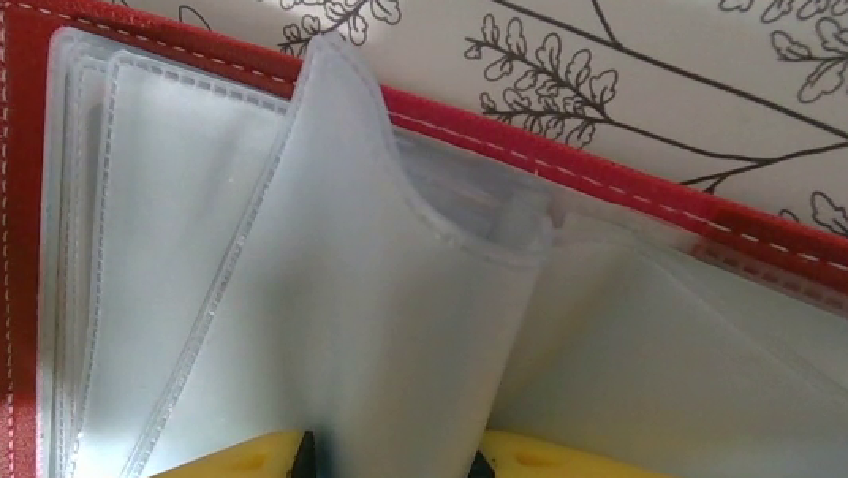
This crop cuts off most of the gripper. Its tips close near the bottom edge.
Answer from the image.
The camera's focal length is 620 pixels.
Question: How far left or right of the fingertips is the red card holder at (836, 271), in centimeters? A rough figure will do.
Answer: right 5cm

